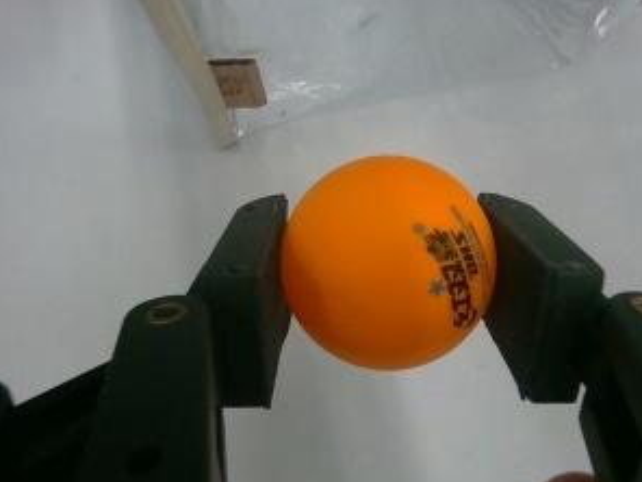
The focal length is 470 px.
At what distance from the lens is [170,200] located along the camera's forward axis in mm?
227

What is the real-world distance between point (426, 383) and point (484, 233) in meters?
0.125

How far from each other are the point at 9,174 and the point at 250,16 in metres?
0.143

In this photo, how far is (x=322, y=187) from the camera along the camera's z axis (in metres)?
0.096

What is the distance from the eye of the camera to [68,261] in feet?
0.745

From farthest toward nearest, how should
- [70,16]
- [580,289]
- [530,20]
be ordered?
[70,16] → [530,20] → [580,289]

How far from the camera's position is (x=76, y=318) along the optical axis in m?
0.221

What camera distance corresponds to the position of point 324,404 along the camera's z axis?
20.2 centimetres

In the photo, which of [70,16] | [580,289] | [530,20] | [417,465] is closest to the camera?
[580,289]

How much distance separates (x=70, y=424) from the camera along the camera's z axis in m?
0.070

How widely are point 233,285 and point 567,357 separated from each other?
58 mm

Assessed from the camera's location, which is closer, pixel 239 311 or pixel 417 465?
pixel 239 311

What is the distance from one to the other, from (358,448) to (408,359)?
12.6 cm

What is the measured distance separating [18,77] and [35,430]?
0.800 ft

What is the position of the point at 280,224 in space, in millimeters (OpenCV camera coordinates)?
(-8, -3, 100)

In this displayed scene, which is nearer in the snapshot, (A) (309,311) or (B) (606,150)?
(A) (309,311)

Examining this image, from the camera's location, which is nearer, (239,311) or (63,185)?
(239,311)

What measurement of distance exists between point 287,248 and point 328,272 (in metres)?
0.012

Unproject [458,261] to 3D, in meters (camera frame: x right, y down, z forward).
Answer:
(0.025, 0.004, 0.085)

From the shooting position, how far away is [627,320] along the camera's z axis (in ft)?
0.219

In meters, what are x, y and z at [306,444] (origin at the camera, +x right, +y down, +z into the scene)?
(-0.006, 0.086, 0.200)

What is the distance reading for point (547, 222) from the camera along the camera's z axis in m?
0.090

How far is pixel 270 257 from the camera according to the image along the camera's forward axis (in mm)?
86
